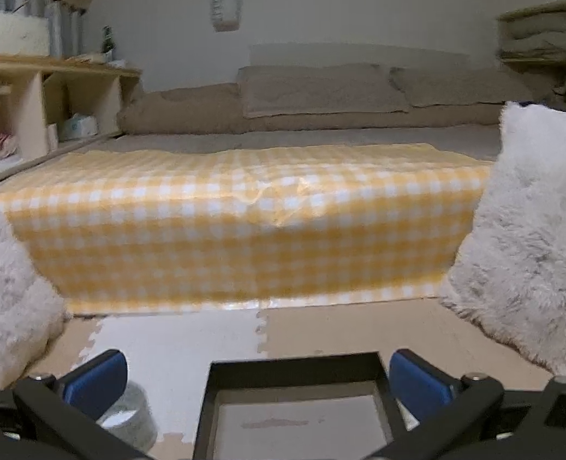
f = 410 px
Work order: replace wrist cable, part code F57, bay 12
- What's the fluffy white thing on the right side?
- A cushion, by the look of it
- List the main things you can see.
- Checked cloth, fluffy white cushions, dark-rimmed tray, foam mats, shelves, gripper fingers
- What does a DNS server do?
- It translates domain names into IP addresses.
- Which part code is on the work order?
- The part code is F57.
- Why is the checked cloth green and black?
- It isn't, the checked cloth is yellow and white.
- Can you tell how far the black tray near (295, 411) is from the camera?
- 17.9 inches
